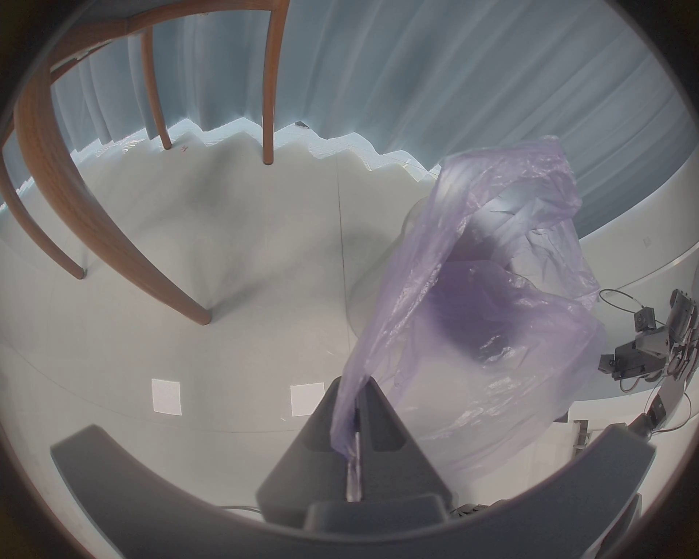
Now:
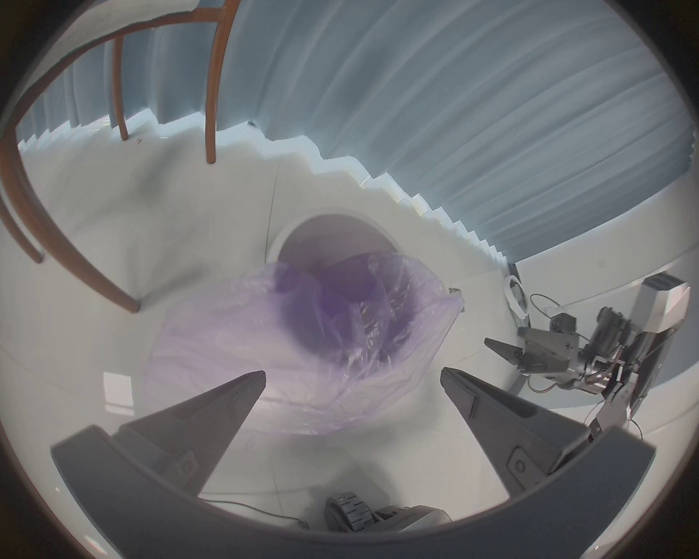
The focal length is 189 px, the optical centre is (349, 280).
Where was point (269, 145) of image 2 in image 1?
[322, 143]
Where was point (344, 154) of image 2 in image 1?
[397, 148]
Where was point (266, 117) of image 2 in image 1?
[318, 114]
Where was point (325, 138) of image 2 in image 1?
[379, 132]
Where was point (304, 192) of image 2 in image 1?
[366, 188]
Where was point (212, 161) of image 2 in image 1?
[269, 161]
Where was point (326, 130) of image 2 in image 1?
[379, 124]
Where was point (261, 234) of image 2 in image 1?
[334, 233]
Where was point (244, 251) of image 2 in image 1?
[319, 251]
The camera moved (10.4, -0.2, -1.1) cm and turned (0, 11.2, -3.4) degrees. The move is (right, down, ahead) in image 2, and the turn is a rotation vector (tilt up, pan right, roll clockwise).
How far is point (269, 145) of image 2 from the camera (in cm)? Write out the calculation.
In image 1: (322, 143)
Lens distortion: too large to triangulate
Depth by eye ≈ 53.1 cm
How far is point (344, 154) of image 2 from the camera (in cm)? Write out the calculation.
In image 1: (397, 148)
Lens distortion: too large to triangulate
Depth by eye ≈ 63.7 cm
